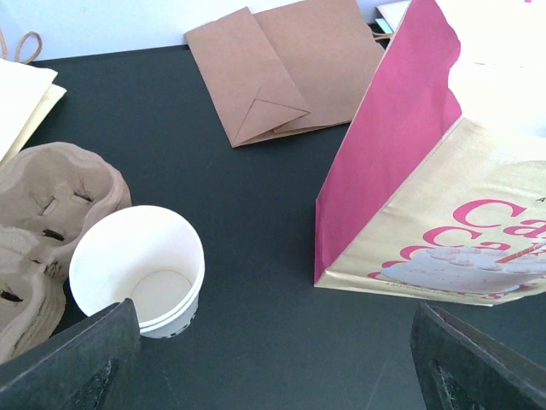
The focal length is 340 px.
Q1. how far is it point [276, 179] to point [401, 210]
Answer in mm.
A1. 248 mm

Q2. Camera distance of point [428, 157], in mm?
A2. 157 mm

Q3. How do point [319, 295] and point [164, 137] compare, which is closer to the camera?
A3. point [319, 295]

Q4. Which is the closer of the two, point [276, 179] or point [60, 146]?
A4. point [60, 146]

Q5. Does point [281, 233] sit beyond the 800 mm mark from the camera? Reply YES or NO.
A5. NO

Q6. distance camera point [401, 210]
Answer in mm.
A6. 198 mm

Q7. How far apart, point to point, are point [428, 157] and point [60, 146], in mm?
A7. 316 mm

